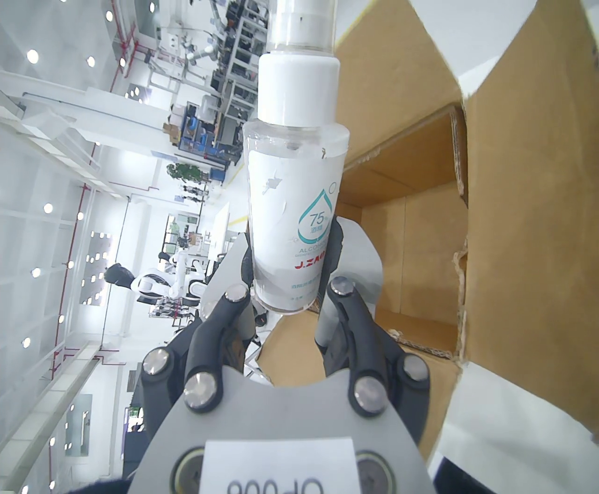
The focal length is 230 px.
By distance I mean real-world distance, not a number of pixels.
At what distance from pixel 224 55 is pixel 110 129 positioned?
3.248 m

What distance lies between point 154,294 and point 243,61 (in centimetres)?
462.6

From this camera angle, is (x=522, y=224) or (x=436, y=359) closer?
(x=522, y=224)

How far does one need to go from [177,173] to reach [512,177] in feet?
23.572

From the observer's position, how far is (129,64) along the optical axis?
18.836 ft

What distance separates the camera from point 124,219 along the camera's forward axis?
6.909 meters

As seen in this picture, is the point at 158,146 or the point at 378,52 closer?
the point at 378,52

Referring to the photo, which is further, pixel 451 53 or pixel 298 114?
pixel 451 53

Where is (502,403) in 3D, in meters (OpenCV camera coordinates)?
(0.259, 0.192, 0.240)

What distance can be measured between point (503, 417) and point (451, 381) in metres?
0.199

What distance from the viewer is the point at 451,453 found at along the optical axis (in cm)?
27.7

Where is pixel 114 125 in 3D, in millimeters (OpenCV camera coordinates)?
(-4133, -2836, 5195)

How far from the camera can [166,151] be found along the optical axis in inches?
222.85

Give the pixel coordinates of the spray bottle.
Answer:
(295,206)

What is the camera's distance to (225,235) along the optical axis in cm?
221.6

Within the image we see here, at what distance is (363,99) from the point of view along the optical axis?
0.224m

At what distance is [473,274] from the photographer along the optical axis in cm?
14.3

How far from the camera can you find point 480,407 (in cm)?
26.0
